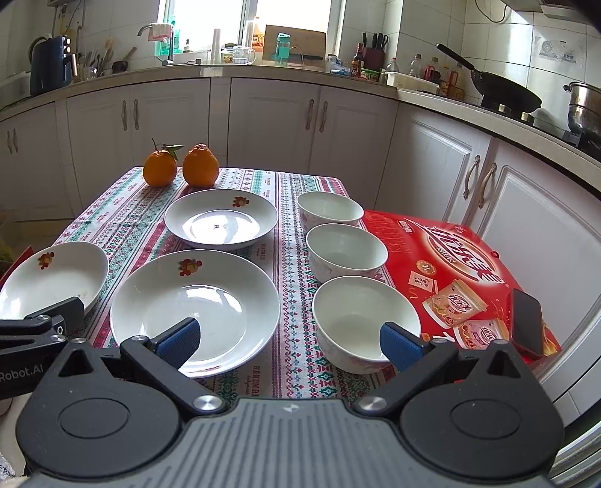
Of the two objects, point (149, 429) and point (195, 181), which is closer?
point (149, 429)

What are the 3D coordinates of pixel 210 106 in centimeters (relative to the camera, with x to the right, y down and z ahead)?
(-34.2, -64.0, 102.9)

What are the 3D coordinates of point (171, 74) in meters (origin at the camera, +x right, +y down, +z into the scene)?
(-0.493, -0.753, 0.895)

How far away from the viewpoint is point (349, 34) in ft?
4.079

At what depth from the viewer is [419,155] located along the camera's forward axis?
977mm

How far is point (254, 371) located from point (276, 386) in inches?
1.04

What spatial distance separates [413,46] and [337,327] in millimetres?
1567

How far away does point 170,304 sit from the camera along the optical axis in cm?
30.0

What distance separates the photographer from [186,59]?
48.59 inches

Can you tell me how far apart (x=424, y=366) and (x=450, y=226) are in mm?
647

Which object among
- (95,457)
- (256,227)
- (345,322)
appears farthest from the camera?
(256,227)

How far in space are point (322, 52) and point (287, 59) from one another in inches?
10.66

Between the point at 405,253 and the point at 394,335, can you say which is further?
the point at 405,253

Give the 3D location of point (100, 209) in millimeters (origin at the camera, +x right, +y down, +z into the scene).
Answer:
(-376, -95, 453)

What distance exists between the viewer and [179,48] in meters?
1.222

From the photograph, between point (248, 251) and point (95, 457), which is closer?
point (95, 457)

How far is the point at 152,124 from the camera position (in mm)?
1030

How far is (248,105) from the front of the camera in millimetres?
1050

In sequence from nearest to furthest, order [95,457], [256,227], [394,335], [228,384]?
[95,457] < [394,335] < [228,384] < [256,227]

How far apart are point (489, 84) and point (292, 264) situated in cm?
97.6

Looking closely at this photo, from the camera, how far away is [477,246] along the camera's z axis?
537 millimetres

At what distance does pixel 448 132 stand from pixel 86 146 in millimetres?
1553

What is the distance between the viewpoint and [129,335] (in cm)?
23.8
